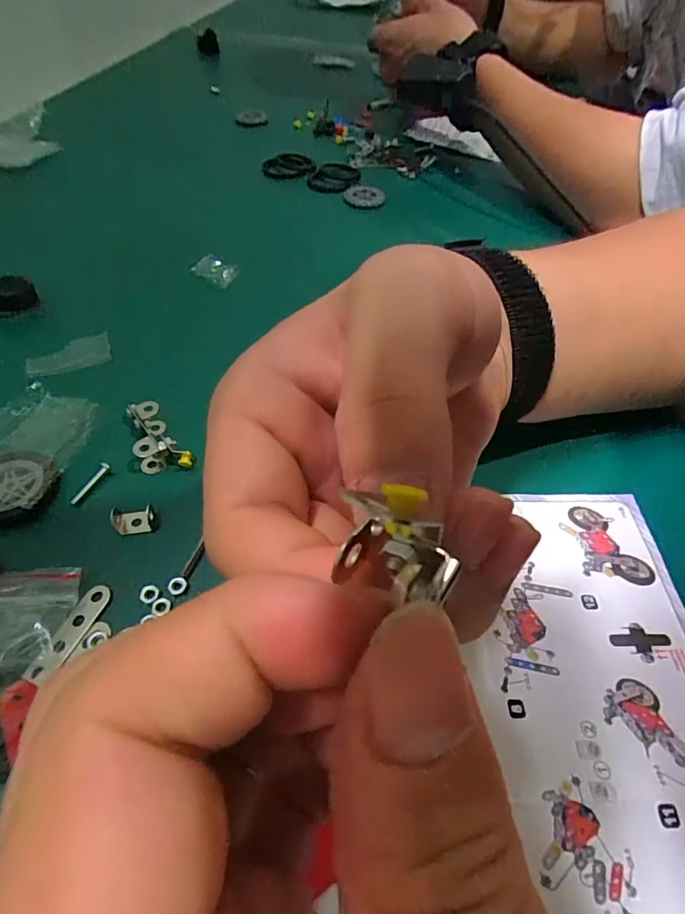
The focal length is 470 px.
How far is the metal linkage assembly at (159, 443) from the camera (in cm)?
22.2
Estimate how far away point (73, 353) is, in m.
0.26
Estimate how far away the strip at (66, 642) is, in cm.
17.4
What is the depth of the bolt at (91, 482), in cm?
21.1
